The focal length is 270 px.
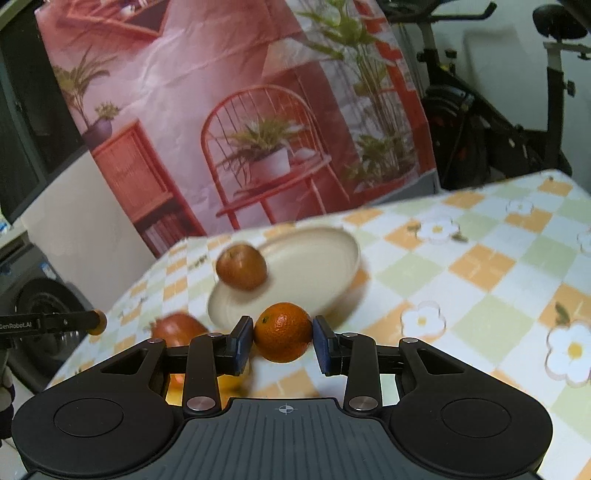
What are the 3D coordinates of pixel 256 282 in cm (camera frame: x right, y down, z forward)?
(-3.3, 3.1, 34.2)

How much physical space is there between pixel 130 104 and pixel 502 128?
1239 millimetres

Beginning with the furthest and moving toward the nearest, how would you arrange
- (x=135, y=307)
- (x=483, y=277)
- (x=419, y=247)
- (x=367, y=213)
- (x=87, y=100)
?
1. (x=87, y=100)
2. (x=135, y=307)
3. (x=367, y=213)
4. (x=419, y=247)
5. (x=483, y=277)

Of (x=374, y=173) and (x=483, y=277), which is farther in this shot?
(x=374, y=173)

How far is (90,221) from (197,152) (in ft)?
2.27

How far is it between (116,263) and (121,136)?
67.7 cm

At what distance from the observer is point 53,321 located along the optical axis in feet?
0.59

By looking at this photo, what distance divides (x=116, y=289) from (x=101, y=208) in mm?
421

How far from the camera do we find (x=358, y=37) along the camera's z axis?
78.3cm

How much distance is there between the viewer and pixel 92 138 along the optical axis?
2.306ft

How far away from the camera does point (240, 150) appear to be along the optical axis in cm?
87.3

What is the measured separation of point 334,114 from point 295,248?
29.30 inches

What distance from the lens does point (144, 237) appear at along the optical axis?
34.91 inches

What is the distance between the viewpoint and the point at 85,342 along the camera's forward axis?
0.46 m

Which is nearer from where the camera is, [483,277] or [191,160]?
[483,277]

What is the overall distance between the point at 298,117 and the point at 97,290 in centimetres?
125.4

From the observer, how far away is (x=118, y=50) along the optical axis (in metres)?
0.60

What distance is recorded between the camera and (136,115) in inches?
28.43

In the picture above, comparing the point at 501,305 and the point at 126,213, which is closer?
the point at 501,305

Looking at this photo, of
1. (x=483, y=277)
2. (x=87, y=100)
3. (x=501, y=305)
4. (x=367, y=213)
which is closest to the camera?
(x=501, y=305)

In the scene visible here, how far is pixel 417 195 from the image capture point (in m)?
1.13

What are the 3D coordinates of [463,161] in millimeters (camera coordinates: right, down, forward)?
(812, -433, 991)

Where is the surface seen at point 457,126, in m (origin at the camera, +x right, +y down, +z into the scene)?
(0.735, -0.557, 0.896)
